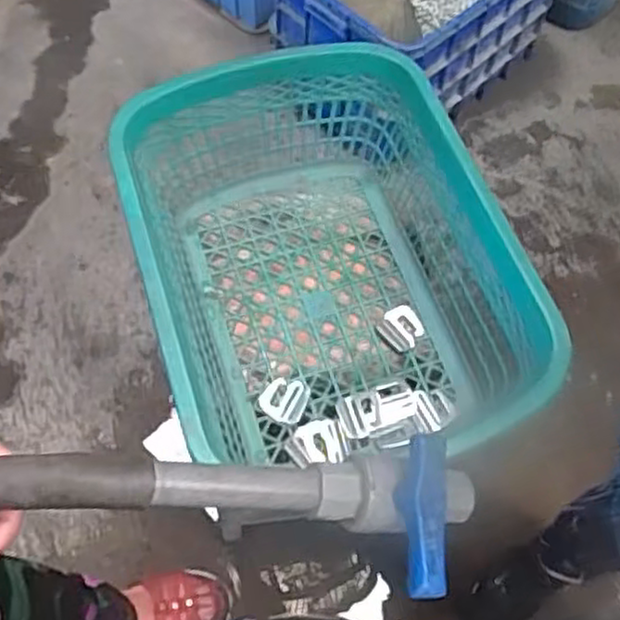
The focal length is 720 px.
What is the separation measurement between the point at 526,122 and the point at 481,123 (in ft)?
0.381

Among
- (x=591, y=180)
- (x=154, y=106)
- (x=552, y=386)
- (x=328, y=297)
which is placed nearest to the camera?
(x=552, y=386)

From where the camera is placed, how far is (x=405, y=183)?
0.855 metres

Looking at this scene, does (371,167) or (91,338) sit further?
(91,338)

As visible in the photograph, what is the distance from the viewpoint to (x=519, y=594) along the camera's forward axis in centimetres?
125.7

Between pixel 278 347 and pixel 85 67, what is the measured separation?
1.267m

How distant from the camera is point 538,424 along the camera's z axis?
1.446m

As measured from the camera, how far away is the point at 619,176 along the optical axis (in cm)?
164.6

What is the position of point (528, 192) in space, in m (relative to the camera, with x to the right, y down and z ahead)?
(0.517, -0.278, 1.658)

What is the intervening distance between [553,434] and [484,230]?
2.642ft

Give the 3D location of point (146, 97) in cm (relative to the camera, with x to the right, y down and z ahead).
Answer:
(-16.7, -21.8, 72.9)

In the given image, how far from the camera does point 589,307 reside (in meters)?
1.577

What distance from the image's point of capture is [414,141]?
0.822 m

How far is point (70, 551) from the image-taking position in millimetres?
1303

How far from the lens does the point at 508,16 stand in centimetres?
150.0

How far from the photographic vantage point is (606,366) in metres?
1.547

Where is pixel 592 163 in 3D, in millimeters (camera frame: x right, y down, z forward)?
(678, -351, 1673)

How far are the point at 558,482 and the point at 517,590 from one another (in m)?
0.205

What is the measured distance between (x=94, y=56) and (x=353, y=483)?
1638mm

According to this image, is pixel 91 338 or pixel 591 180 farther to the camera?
pixel 591 180

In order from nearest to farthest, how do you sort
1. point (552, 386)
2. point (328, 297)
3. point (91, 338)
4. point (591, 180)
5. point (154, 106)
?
point (552, 386), point (154, 106), point (328, 297), point (91, 338), point (591, 180)

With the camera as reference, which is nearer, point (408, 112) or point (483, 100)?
point (408, 112)

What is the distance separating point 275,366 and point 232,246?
0.531 ft
